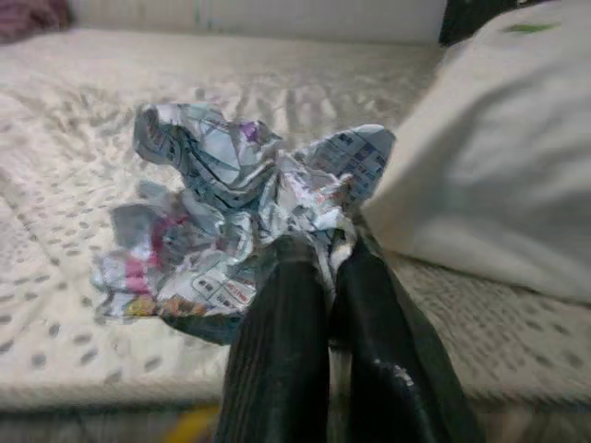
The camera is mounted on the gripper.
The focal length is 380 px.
dist the spot at pixel (551, 310) to the crumpled printed paper wrapper at pixel (230, 212)? [centimetres] Digits only. 20.3
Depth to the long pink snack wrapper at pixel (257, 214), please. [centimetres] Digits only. No long pink snack wrapper in this image.
